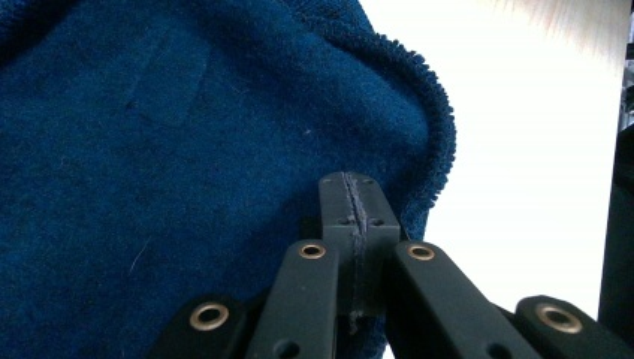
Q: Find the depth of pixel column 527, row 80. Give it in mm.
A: Roughly 159 mm
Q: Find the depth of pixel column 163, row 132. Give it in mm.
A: Roughly 96 mm
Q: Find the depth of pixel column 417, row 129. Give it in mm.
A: Roughly 107 mm
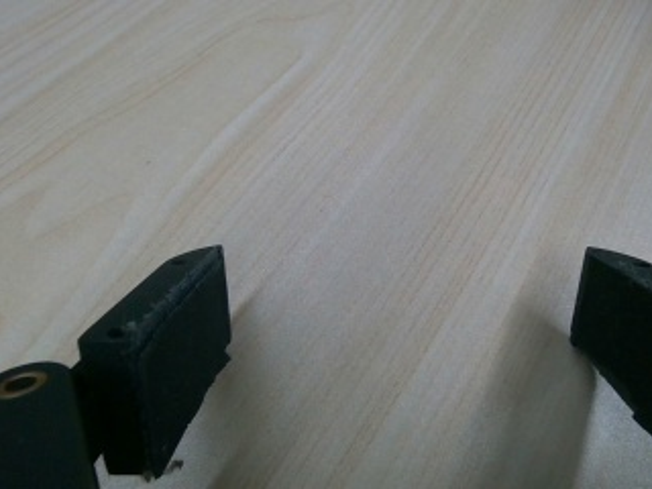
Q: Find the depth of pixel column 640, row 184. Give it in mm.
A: Roughly 117 mm
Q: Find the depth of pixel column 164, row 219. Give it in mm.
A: Roughly 122 mm
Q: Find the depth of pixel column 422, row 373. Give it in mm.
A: Roughly 98 mm
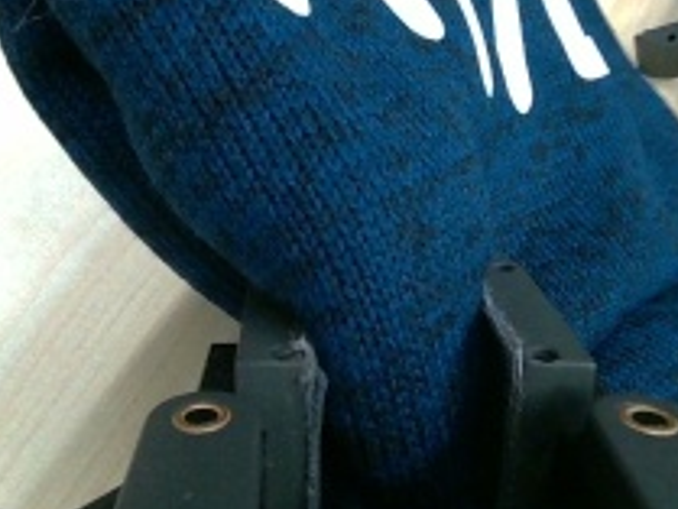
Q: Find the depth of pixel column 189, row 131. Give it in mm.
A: Roughly 80 mm
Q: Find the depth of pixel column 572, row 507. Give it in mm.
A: Roughly 78 mm
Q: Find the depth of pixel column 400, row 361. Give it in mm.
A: Roughly 85 mm
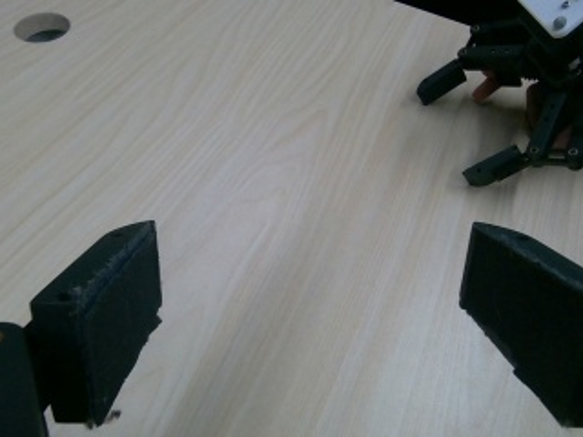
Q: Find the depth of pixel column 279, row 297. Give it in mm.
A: Roughly 247 mm
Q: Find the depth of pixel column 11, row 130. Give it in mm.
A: Roughly 296 mm
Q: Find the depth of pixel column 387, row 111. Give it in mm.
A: Roughly 354 mm
